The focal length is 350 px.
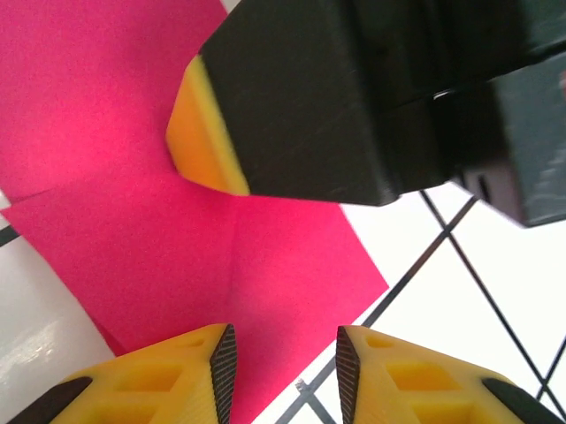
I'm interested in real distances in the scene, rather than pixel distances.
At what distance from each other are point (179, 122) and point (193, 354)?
2.43 inches

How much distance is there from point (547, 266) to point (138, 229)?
0.712 feet

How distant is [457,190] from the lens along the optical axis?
0.573 feet

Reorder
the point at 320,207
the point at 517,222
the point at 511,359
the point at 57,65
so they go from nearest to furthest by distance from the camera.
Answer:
the point at 517,222, the point at 57,65, the point at 320,207, the point at 511,359

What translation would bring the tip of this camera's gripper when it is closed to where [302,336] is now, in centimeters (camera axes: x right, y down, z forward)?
(0.6, 1.0, 3.4)

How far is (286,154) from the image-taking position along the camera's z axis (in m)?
0.081

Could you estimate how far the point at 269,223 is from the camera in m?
0.129

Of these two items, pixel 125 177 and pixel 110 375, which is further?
pixel 125 177

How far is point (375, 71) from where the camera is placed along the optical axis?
76 millimetres

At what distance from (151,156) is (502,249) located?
17.7cm

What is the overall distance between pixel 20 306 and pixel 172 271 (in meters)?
0.041

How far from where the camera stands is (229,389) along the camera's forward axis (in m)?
0.088

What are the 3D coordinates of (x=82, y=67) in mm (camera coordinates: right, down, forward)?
(-63, -46, 110)

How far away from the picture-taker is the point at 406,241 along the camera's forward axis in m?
0.156

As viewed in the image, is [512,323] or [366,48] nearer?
[366,48]

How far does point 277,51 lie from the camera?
74 mm

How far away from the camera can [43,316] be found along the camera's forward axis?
96 mm

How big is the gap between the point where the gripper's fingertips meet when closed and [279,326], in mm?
31

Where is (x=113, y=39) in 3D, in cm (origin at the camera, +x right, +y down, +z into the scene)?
(-5.6, -5.8, 11.5)

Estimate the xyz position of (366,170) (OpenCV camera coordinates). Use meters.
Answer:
(0.018, -0.009, 0.076)

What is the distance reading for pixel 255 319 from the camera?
121 millimetres

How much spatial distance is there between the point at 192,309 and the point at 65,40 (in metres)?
0.094

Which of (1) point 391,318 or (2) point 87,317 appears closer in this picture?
(2) point 87,317

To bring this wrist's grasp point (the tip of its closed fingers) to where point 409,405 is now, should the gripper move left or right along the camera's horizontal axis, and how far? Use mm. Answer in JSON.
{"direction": "right", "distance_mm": 19}

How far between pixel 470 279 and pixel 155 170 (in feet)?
0.498

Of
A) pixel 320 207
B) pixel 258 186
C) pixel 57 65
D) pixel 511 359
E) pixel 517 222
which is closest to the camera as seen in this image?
pixel 517 222

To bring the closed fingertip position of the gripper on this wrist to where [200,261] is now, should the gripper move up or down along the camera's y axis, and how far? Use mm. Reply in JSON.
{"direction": "up", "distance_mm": 18}
